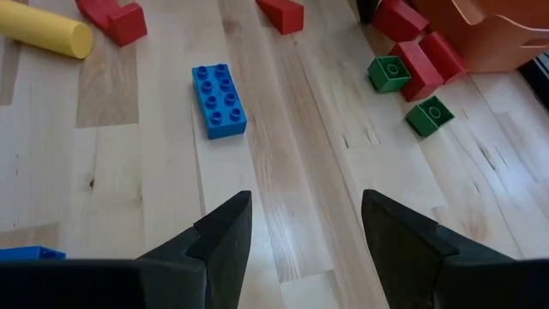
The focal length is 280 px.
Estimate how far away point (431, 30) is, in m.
0.368
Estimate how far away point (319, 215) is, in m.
0.229
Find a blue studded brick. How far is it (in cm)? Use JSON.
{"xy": [219, 99], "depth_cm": 23.6}
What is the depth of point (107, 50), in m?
0.255
